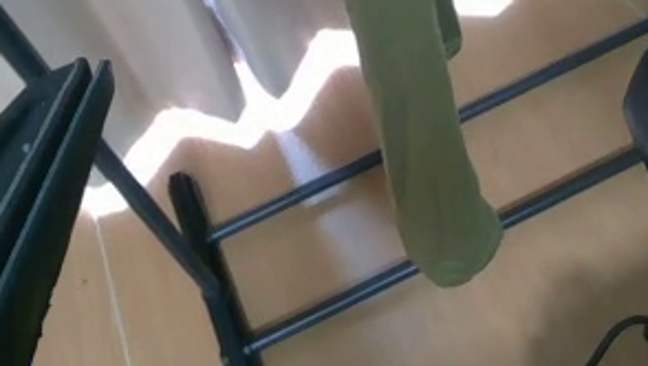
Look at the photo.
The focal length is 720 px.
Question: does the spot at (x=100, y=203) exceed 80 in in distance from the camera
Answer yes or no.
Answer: no

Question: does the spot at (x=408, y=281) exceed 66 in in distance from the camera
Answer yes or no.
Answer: no

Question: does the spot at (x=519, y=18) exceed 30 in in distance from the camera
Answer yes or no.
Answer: yes

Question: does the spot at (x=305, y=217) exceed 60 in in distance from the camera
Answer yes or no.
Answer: no

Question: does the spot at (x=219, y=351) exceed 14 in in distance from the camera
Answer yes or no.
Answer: yes

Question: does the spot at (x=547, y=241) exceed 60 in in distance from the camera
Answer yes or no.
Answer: no

